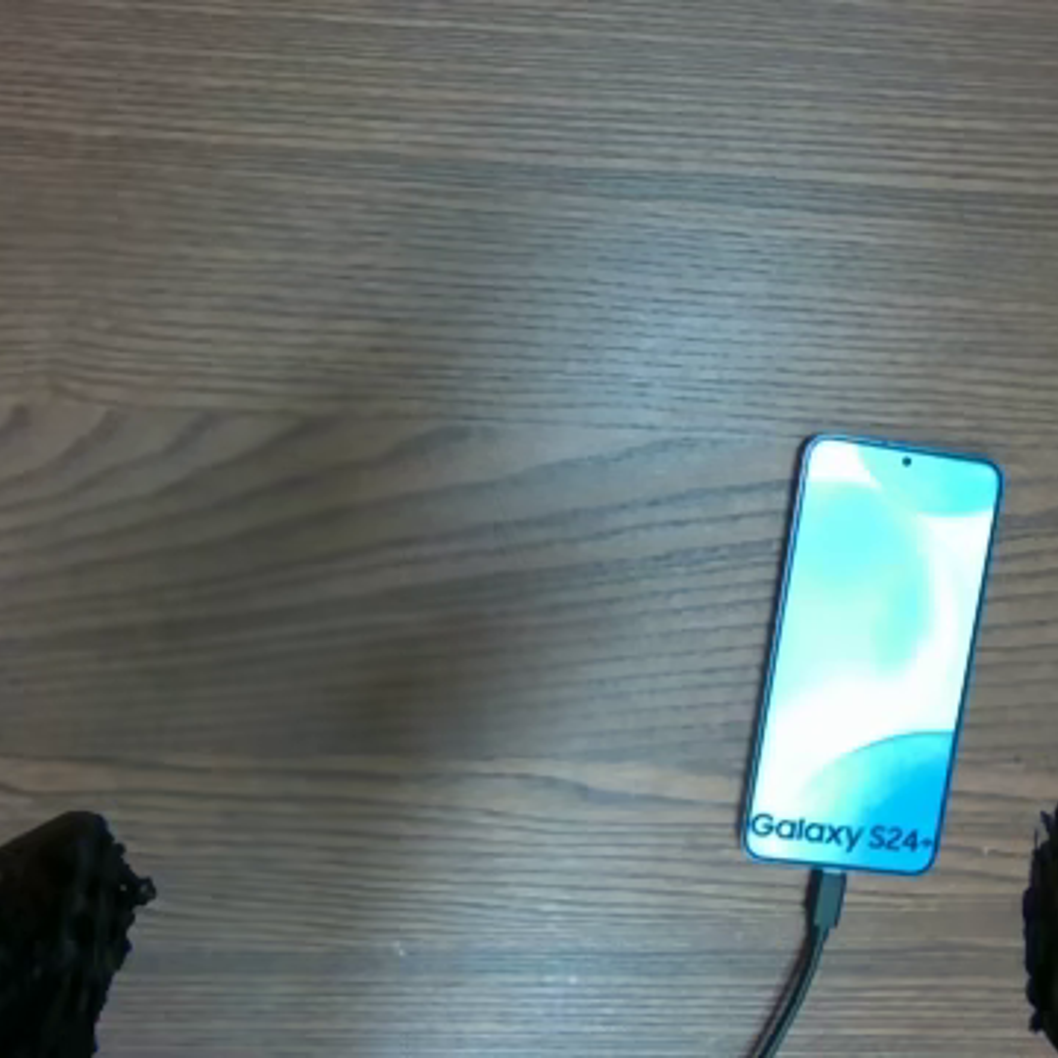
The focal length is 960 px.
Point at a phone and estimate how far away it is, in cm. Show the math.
Location: (897, 504)
Opposite edges: (836, 869), (905, 448)
Apparent size = sqrt((905 - 836)**2 + (869 - 448)**2) = 427 px
Physical size ~ 15.7 cm
Depth = focal length * physical size / apparent size = 960 * 15.7 / 427 = 35.3 cm
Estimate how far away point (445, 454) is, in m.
0.335
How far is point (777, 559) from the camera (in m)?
0.350
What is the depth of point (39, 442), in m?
0.321
